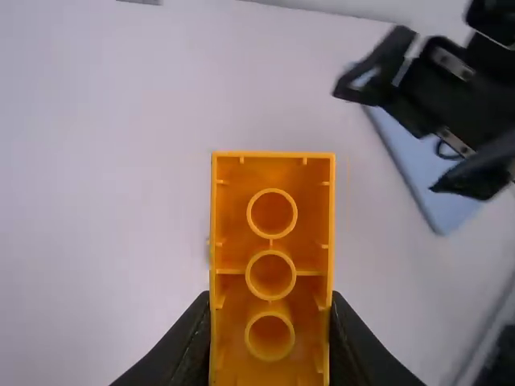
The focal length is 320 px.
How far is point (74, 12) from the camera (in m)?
0.36
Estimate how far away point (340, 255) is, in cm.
42.3
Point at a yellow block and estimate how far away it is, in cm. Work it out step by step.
Position in the image: (272, 240)
Opposite edges: (211, 268), (332, 270)
Span in the image = √((332 − 211)² + (270 − 268)²) = 121 px
Actual span ≈ 3.2 cm
Distance from the camera = focal length × actual span ÷ span in the image = 320 × 3.2 ÷ 121 = 8.5 cm
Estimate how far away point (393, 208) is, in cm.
52.4
